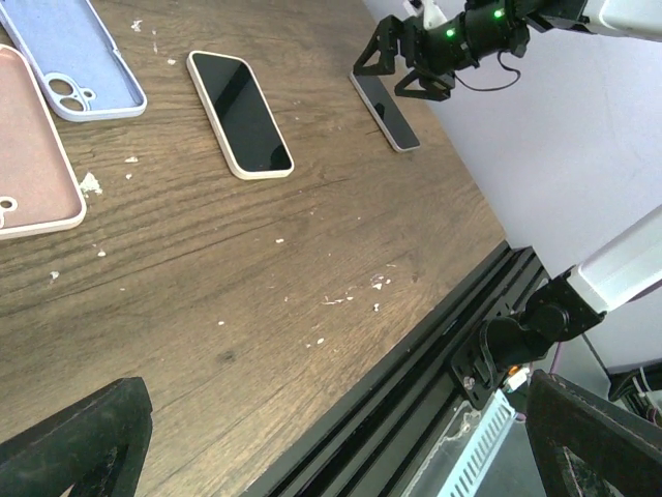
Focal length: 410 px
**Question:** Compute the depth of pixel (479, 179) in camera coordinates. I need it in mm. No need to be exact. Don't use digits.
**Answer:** seven hundred eighty-nine millimetres

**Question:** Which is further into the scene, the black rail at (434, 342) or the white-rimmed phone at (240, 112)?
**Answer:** the black rail

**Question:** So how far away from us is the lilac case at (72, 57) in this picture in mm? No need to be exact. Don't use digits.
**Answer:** three hundred thirty-eight millimetres

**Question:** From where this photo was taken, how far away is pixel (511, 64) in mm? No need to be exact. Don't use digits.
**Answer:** six hundred ninety-two millimetres

